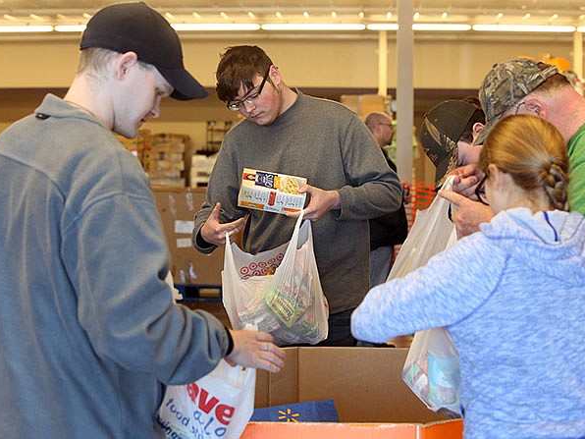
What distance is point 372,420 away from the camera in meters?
2.37

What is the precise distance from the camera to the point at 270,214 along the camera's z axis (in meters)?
2.59

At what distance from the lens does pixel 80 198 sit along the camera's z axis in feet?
4.41

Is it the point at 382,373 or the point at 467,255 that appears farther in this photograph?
the point at 382,373

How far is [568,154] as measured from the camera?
69.1 inches

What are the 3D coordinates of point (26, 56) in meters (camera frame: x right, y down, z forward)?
(-3.81, -2.33, 11.32)

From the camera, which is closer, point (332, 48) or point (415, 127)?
point (332, 48)

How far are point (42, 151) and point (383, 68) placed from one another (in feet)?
31.6

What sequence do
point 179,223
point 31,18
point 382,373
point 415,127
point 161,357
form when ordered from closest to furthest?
point 161,357 < point 382,373 < point 179,223 < point 31,18 < point 415,127

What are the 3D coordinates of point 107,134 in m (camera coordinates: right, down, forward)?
(-0.33, -0.15, 1.43)

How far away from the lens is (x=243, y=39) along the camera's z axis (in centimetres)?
1112

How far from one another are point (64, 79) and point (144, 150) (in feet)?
5.05

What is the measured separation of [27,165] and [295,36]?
9.92m

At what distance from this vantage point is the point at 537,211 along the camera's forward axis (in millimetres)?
1534

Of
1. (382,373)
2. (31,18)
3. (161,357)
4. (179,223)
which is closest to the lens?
(161,357)

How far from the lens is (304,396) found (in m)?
2.38

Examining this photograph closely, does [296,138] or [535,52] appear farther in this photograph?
[535,52]

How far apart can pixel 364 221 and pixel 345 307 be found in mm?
304

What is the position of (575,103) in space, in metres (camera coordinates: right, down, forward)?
(0.67, -0.27, 1.86)

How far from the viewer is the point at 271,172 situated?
8.10ft

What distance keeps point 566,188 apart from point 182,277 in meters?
6.07

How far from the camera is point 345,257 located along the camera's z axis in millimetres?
2600

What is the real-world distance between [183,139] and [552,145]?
11.3 m
